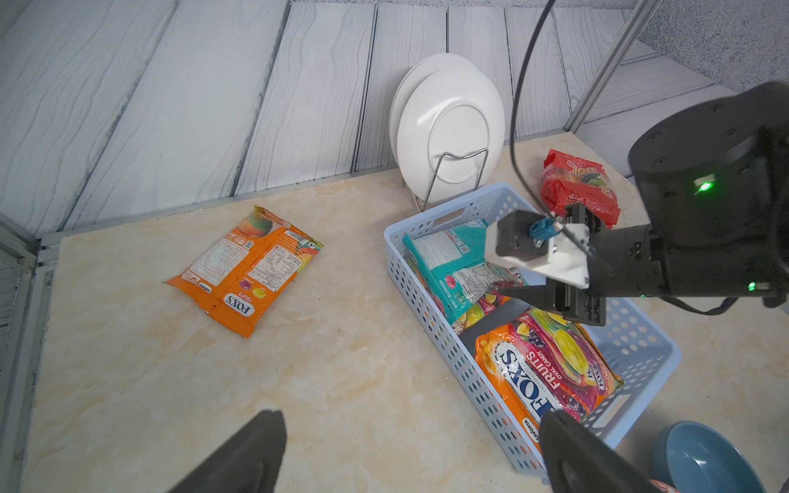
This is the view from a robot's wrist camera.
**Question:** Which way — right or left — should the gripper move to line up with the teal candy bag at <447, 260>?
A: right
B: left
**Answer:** A: right

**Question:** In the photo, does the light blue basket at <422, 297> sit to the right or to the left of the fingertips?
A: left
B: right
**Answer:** B: right

